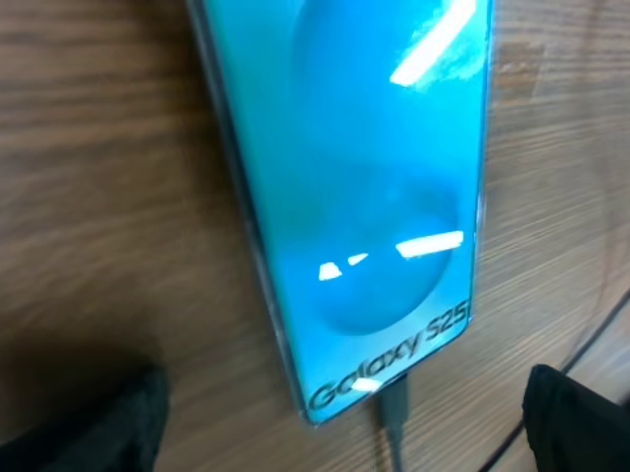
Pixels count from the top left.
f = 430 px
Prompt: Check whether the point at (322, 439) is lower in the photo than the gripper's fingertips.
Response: Yes.

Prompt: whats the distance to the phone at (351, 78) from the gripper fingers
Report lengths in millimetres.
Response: Roughly 66 mm.

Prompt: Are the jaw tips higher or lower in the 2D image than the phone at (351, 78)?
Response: Lower.

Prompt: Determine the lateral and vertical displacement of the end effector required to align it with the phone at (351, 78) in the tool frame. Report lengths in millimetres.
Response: Right by 1 mm; up by 64 mm.

